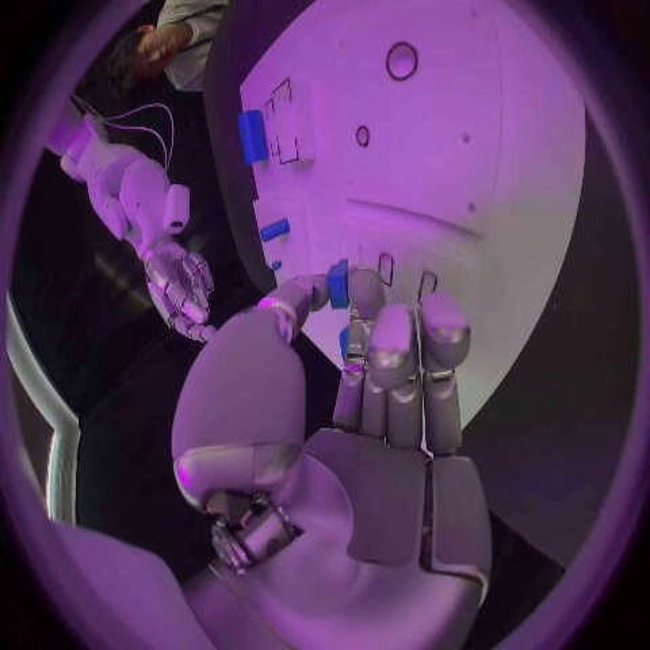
The distance between the lens and the spot at pixel [404, 176] is four inches.
Looking at the spot at pixel [481, 293] and the spot at pixel [280, 260], the one further back is the spot at pixel [280, 260].
The z-distance from the camera to the spot at pixel [397, 164] is four inches.
Of the two, the spot at pixel [308, 222] and the spot at pixel [387, 202], the one nearest the camera is the spot at pixel [387, 202].
The distance between the lens and the spot at pixel [481, 341] is four inches.
